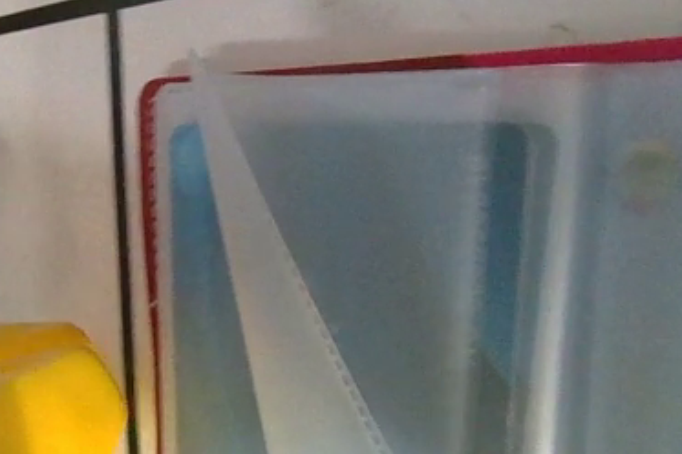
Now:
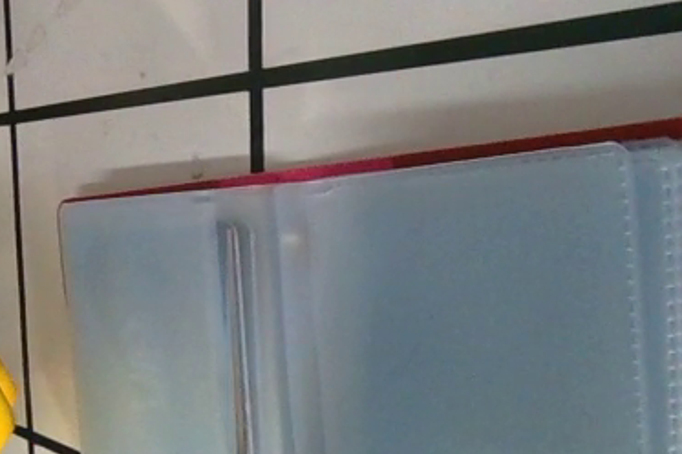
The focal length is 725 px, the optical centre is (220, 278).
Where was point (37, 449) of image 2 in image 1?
out of view
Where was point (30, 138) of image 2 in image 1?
[146, 27]
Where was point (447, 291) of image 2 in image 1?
out of view
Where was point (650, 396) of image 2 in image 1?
out of view
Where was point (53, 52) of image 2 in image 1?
out of view
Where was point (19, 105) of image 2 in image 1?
out of view
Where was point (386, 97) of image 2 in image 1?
out of view
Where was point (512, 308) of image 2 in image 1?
out of view
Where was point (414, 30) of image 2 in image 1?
out of view
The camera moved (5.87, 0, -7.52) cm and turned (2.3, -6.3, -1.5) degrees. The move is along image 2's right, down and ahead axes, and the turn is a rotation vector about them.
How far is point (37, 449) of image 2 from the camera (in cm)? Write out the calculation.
Match in image 1: out of view, so can't triangulate
Depth ≈ 22.9 cm
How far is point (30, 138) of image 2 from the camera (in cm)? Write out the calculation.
Match in image 1: (146, 27)
Lens distortion: small
Without the rotation = (146, 27) rotated by (-2.3, 6.3, 1.5) degrees = (233, 59)
Shift in x = 233 − 30 = 203 px
Pixels from centre = 233 − 220 = 13 px
Depth = (focal length × move right − pixels from centre × move ahead) / shift = (725 × 5.87 − 13 × (-7.52)) / 203 = (4255.75 − (-97.76)) / 203 = 4353.51 / 203 = 21.4 cm
